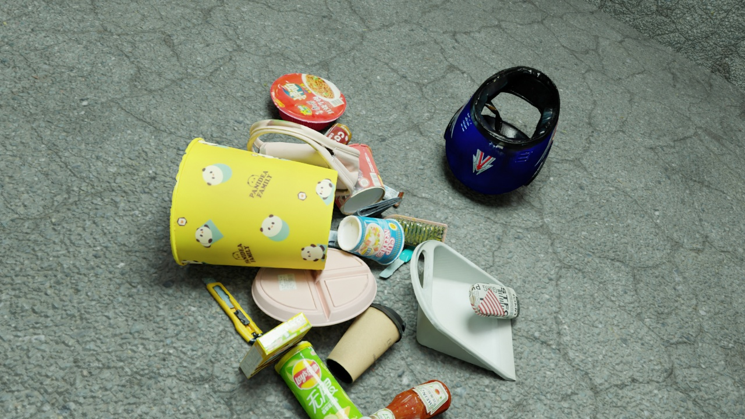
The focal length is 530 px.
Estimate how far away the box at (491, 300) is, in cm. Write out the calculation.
Edge pixels: (469, 298), (518, 303)
Physical size across the view ~ 9.8 cm
Size in pixels = sqrt((518 - 469)**2 + (303 - 298)**2) = 49 px
Depth = focal length * physical size / size in pixels = 530 * 9.8 / 49 = 106.0 cm
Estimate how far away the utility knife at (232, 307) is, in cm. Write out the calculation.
Edge pixels: (204, 278), (255, 340)
Physical size across the view ~ 14.3 cm
Size in pixels = sqrt((255 - 204)**2 + (340 - 278)**2) = 80 px
Depth = focal length * physical size / size in pixels = 530 * 14.3 / 80 = 94.7 cm
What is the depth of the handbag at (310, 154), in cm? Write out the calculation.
Edge pixels: (250, 126), (358, 178)
Physical size across the view ~ 22.9 cm
Size in pixels = sqrt((358 - 250)**2 + (178 - 126)**2) = 120 px
Depth = focal length * physical size / size in pixels = 530 * 22.9 / 120 = 101.1 cm
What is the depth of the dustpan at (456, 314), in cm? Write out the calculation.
Edge pixels: (421, 243), (514, 380)
Physical size across the view ~ 31.8 cm
Size in pixels = sqrt((514 - 421)**2 + (380 - 243)**2) = 166 px
Depth = focal length * physical size / size in pixels = 530 * 31.8 / 166 = 101.5 cm
